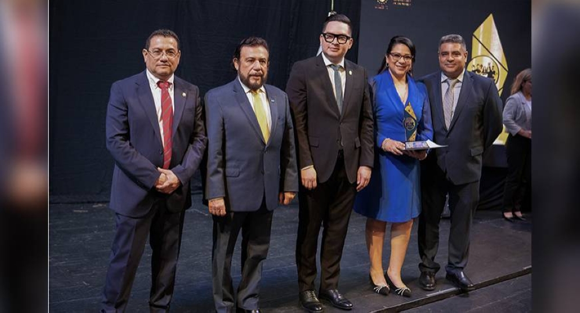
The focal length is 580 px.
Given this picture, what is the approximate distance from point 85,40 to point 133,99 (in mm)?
3378

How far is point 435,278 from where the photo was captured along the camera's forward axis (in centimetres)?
378

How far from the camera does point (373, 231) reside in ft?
11.1

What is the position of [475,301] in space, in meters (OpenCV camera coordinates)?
(1.11, 0.86, 3.44)

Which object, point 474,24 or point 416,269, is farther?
point 474,24

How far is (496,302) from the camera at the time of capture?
3.42 m

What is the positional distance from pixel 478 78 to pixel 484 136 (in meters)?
0.35

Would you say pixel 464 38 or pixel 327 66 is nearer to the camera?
pixel 327 66

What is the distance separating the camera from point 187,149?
2664 mm

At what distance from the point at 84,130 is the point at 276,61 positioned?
214 cm

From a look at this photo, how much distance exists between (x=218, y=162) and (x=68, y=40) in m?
3.44

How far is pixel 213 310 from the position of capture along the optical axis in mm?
3045

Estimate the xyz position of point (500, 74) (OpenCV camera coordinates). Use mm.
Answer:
(2241, -872, 6156)

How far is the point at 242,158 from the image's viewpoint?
270cm

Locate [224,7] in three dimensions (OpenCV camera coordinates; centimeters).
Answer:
(-68, -156, 603)

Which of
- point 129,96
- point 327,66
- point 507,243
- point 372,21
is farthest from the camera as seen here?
point 372,21

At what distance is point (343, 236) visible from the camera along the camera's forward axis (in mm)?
3150

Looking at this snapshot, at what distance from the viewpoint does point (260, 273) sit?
2.88 m

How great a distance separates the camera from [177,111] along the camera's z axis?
2.58m

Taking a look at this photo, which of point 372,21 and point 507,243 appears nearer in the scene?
point 507,243

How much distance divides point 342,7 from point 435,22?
1.04m

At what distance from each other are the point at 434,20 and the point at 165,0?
2740 mm

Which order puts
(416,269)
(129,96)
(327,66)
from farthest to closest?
(416,269)
(327,66)
(129,96)
